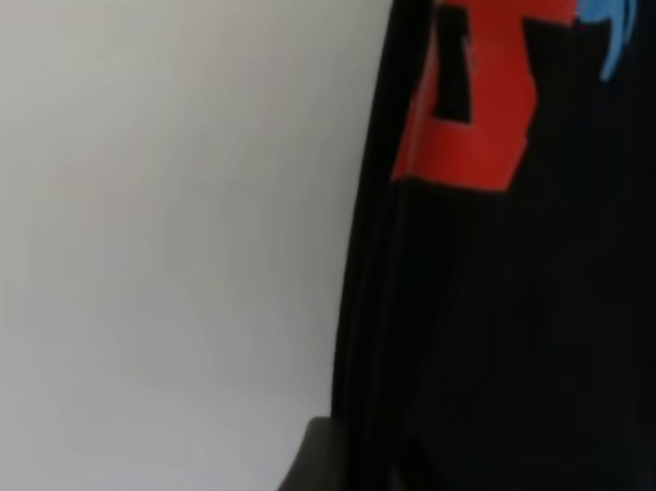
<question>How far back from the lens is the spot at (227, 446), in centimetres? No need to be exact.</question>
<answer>The spot at (227, 446) sits about 28 cm away.</answer>
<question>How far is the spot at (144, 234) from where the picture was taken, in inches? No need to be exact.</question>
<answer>Roughly 10 in from the viewpoint.</answer>
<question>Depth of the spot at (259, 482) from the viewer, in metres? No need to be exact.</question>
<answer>About 0.29 m.</answer>
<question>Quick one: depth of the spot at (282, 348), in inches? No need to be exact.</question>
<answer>Around 11 in.</answer>
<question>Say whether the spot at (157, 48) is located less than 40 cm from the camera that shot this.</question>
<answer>yes</answer>
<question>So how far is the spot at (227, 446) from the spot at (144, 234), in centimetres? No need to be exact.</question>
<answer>Roughly 9 cm in a straight line.</answer>
